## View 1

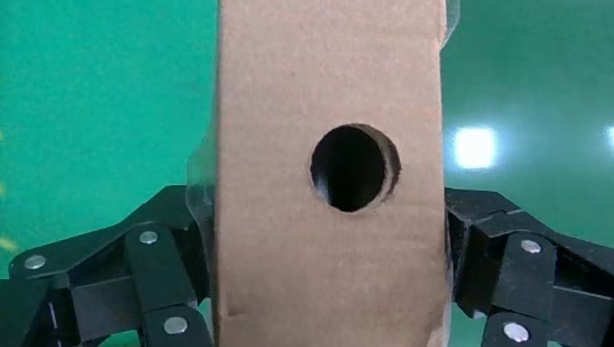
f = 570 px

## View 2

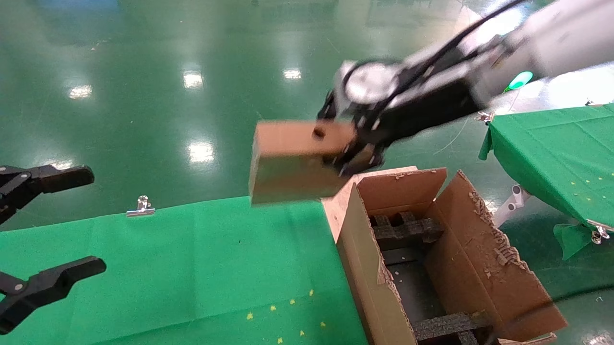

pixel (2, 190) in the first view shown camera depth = 20.6 in
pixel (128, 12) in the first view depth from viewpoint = 23.2 in
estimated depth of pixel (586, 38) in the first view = 31.3 in
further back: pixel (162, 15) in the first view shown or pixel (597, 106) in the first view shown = Pixel (597, 106) in the first view shown
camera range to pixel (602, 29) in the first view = 31.5 in
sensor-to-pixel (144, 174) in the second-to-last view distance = 22.7 in
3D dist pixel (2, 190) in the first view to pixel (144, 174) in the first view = 5.1 in
